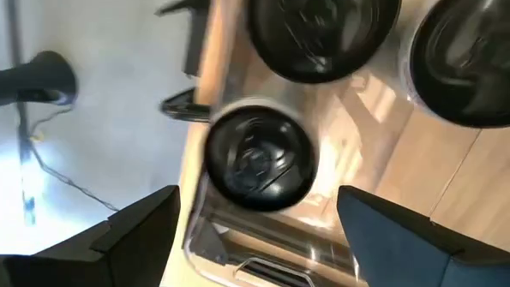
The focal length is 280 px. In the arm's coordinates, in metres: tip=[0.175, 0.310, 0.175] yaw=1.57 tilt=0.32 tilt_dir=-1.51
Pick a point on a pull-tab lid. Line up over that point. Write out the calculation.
Pull-tab lid: pixel (461, 49)
Where the gripper would land: (306, 107)
Error right in the image: about 0.061 m
Error up in the image: about 0.055 m
Image right, in the arm's axes = (cos(yaw), sin(yaw)) = (cos(1.57), sin(1.57)) = (0.001, 1.000)
Image up, in the arm's axes = (-sin(yaw), cos(yaw)) = (-1.000, 0.001)
Move = error right * image right + error up * image up = 0.061 * (0.001, 1.000) + 0.055 * (-1.000, 0.001) = (-0.055, 0.061) m
Goal = tip + move = (0.175, 0.310) + (-0.055, 0.061) = (0.120, 0.371) m
Distance to move = sqrt((-0.055)^2 + 0.061^2) = 0.082 m
Lined up before the move (within 0.02 m)? 0.082 >= 0.02, so no
